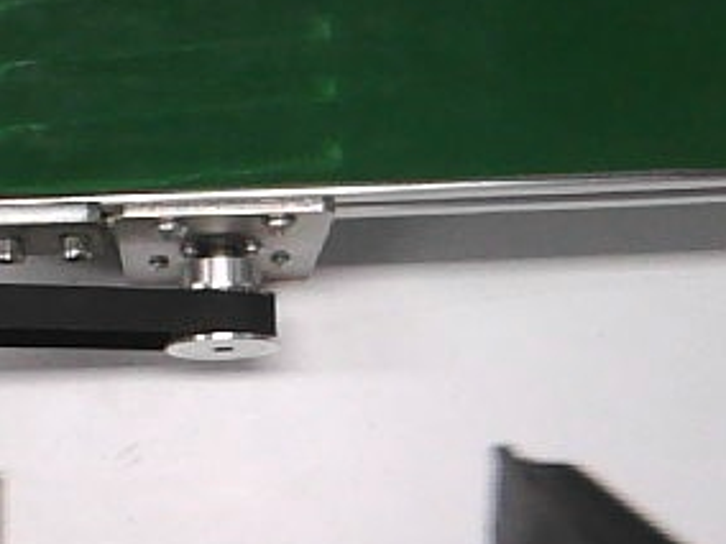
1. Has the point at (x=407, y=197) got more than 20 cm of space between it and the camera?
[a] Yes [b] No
a
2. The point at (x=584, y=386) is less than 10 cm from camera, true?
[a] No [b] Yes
a
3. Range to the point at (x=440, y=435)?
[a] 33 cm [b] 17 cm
a
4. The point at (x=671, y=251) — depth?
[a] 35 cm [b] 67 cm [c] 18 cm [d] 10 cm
a
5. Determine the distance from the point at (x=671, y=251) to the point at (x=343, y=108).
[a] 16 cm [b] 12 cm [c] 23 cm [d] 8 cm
b
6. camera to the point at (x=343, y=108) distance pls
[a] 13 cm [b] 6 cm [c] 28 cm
c
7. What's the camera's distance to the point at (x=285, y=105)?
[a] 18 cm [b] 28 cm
b
